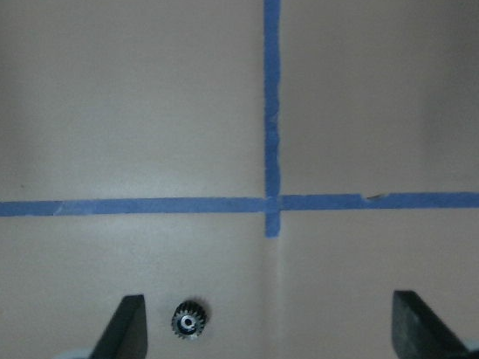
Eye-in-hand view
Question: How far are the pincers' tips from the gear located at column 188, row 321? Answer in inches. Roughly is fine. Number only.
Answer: 5

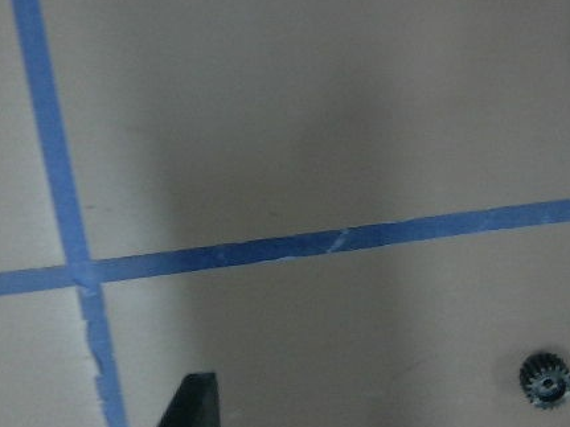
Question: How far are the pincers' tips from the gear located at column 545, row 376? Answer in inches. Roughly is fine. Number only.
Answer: 5

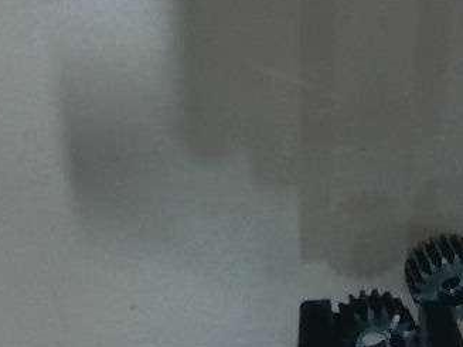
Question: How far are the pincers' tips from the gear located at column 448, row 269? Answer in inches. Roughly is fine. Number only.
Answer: 1

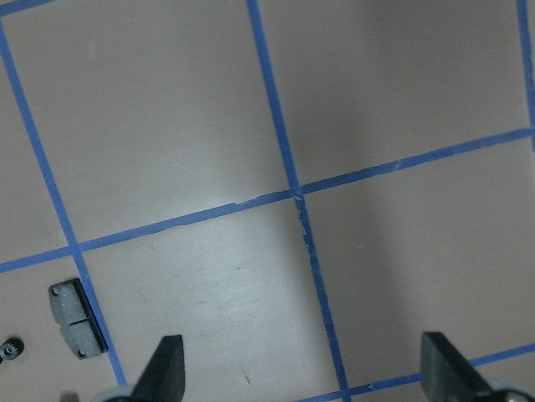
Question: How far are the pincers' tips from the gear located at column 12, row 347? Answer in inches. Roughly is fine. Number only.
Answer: 16

